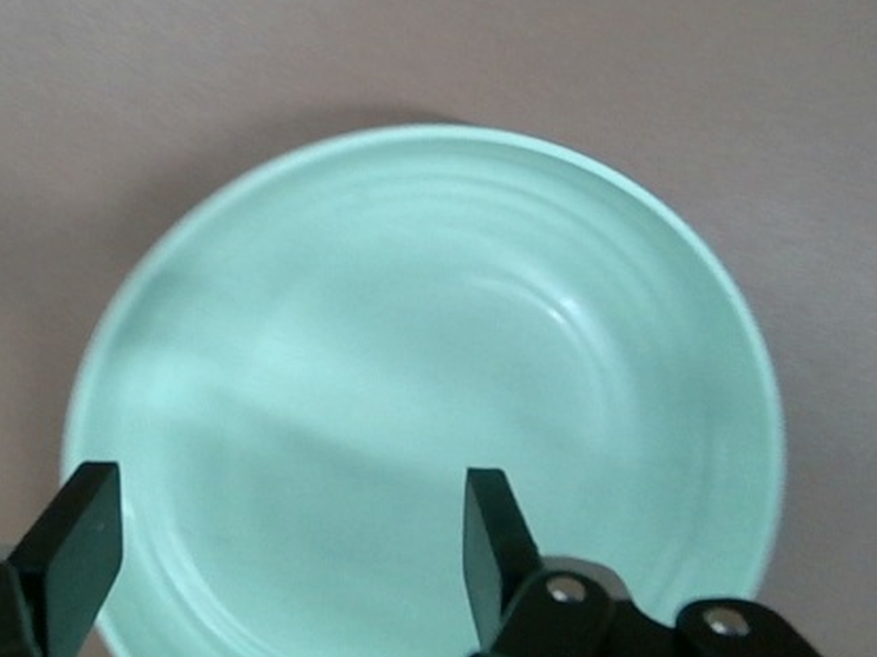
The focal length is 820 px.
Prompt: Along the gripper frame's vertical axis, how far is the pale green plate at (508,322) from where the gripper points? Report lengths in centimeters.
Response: 2.5 centimeters up

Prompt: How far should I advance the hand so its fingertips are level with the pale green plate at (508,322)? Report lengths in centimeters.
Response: 8.4 centimeters

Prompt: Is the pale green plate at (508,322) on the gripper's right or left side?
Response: right

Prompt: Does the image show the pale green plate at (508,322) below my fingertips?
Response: no

